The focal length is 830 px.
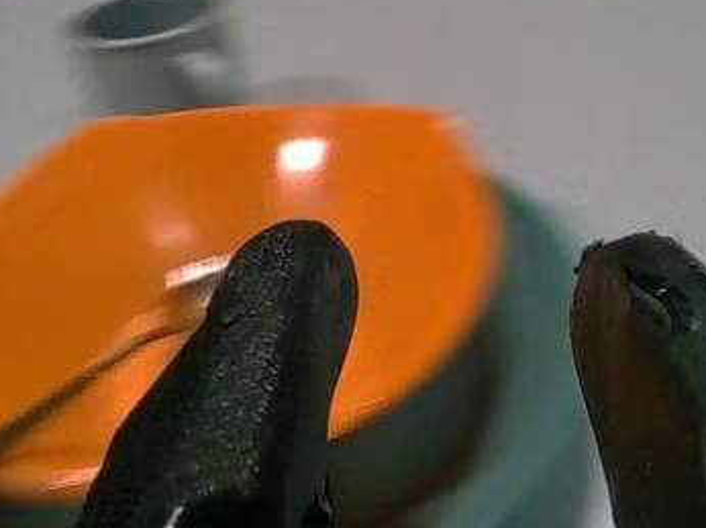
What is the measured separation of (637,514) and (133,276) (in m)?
0.248

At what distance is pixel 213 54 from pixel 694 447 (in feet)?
1.232

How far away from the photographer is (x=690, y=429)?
2.64 inches

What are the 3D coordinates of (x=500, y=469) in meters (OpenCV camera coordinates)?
(0.040, 0.055, 0.228)

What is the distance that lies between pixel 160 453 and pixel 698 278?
0.052m

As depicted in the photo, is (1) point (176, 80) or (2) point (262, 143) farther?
(1) point (176, 80)

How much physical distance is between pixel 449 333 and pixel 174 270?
0.437 ft

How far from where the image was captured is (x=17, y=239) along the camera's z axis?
11.61 inches

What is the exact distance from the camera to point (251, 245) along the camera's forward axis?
3.59 inches

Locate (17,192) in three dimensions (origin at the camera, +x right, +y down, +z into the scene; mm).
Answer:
(-120, -26, 304)

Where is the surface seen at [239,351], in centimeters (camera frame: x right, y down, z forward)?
(-1.0, 0.7, 7.2)

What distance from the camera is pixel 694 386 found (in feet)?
0.223

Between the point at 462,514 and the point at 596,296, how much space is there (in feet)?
0.468

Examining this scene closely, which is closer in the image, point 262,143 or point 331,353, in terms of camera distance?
point 331,353

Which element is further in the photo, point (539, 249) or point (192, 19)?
point (192, 19)

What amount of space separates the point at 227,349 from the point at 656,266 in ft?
0.140

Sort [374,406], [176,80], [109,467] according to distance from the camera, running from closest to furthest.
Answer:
[109,467] → [374,406] → [176,80]

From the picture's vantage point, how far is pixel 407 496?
223mm

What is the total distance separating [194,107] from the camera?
1.326 feet

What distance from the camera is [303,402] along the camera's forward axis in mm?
70

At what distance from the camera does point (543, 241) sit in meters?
0.304

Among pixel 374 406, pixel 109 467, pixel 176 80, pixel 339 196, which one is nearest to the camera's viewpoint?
pixel 109 467

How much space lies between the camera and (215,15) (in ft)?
1.315
